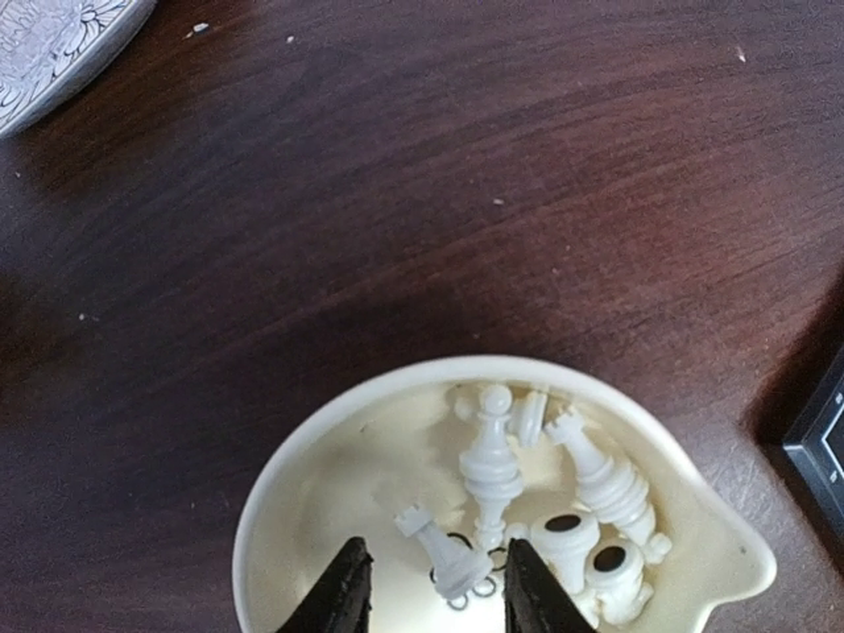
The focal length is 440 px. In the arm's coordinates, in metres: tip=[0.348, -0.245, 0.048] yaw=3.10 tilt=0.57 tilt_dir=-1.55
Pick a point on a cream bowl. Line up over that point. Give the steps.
Cream bowl: pixel (393, 429)
Going straight down, the gripper lands at: (442, 531)
Error right in the image: about -0.013 m
Error up in the image: about 0.028 m
Image right, in the arm's axes = (cos(yaw), sin(yaw)) = (cos(3.10), sin(3.10)) = (-0.999, 0.042)
Image up, in the arm's axes = (-sin(yaw), cos(yaw)) = (-0.042, -0.999)
Move = error right * image right + error up * image up = -0.013 * (-0.999, 0.042) + 0.028 * (-0.042, -0.999) = (0.012, -0.029) m
Target = tip + move = (0.348, -0.245) + (0.012, -0.029) = (0.360, -0.274) m
Length of the move = sqrt(0.012^2 + (-0.029)^2) = 0.031 m
Lined up before the move (within 0.02 m)? 0.031 >= 0.02, so no
